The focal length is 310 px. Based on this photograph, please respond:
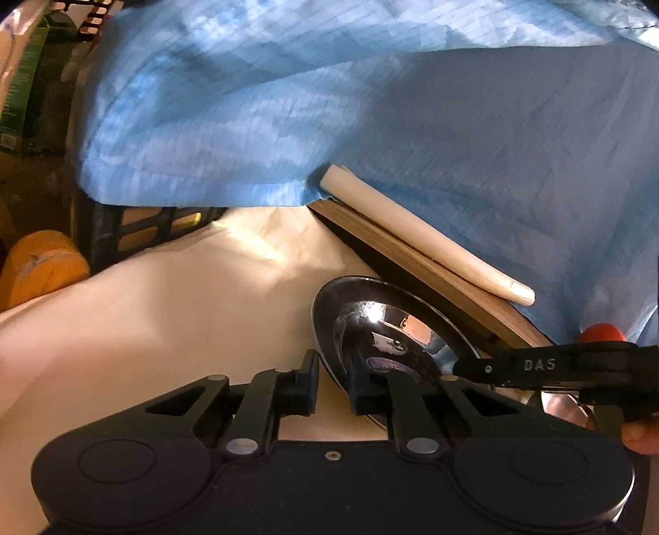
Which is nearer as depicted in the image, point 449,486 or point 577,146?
point 449,486

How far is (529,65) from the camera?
0.174 meters

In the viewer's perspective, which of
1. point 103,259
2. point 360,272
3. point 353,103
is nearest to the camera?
point 103,259

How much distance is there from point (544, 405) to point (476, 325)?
0.321 feet

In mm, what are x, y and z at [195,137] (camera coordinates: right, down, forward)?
(-66, -71, 126)

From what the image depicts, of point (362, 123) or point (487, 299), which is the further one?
point (487, 299)

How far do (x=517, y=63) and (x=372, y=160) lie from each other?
0.163 meters

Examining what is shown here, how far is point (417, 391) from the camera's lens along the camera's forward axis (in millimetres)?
88

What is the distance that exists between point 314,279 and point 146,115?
0.173 metres

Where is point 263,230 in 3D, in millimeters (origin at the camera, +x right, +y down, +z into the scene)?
(-53, -42, 233)

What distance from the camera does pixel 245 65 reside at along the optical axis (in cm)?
9.4

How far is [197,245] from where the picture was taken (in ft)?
0.566

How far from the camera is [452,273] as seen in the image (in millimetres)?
244

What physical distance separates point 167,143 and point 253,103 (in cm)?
5.1

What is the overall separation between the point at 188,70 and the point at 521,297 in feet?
1.017

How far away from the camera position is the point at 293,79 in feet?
0.448

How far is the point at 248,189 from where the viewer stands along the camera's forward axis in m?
0.179

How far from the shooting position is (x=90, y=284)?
0.097 metres

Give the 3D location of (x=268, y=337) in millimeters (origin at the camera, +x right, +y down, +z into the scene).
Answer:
(-37, 31, 173)

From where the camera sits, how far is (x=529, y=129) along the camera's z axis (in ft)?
0.680

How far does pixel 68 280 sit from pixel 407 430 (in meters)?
0.131

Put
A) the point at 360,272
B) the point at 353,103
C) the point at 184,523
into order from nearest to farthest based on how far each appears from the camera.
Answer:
the point at 184,523 < the point at 353,103 < the point at 360,272

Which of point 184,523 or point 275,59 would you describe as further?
point 275,59
